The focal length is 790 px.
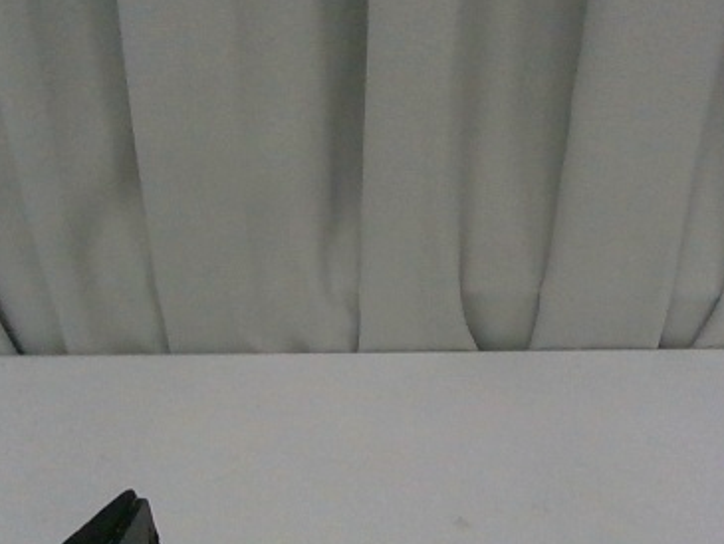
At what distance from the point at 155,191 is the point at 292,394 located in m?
0.17

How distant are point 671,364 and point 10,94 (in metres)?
0.48

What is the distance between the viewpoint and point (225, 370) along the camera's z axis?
0.59 metres

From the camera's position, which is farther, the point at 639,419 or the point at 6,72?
the point at 639,419

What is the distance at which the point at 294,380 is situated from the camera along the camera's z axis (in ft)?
1.89

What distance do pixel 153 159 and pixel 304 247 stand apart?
0.11 meters

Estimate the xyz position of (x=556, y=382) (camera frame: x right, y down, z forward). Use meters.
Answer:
(0.141, 0.080, 0.568)

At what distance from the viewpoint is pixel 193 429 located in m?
0.53

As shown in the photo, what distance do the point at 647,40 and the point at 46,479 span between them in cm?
43.7

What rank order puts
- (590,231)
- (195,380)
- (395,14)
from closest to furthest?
(395,14), (590,231), (195,380)

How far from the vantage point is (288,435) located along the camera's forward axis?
520 millimetres

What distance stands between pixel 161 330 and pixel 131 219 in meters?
0.09

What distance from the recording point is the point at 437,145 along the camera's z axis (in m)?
0.46

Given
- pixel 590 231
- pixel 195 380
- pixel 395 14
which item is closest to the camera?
pixel 395 14

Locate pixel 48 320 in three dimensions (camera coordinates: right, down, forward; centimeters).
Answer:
(-22.1, 3.5, 55.9)

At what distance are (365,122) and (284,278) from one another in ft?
0.43

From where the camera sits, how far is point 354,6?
44.3cm

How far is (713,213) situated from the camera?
511mm

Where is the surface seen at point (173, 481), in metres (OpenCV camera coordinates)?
(-0.117, 0.130, 0.484)

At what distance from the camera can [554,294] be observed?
0.53 metres

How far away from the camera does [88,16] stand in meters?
0.45

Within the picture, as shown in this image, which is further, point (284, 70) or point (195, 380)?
point (195, 380)

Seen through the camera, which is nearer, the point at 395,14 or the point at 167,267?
the point at 395,14
